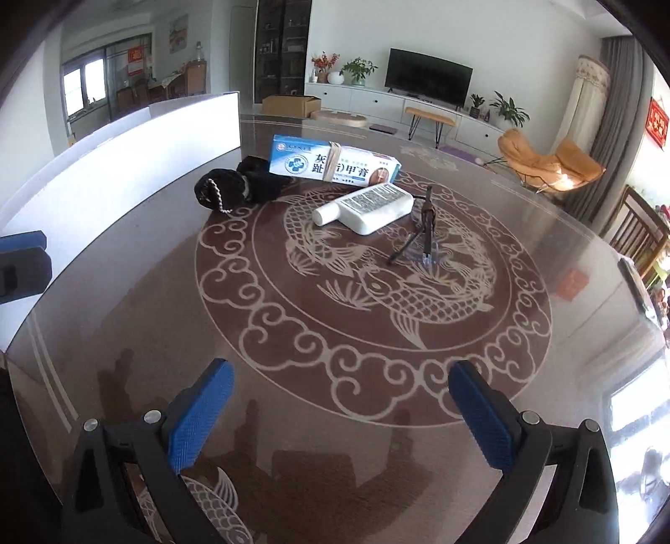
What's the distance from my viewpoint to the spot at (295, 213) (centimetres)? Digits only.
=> 24.4
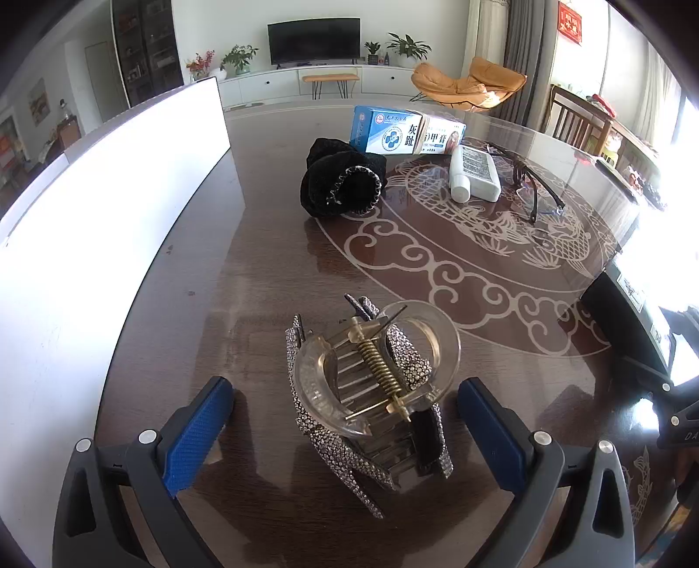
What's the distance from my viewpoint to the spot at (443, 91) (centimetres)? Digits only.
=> 132.2
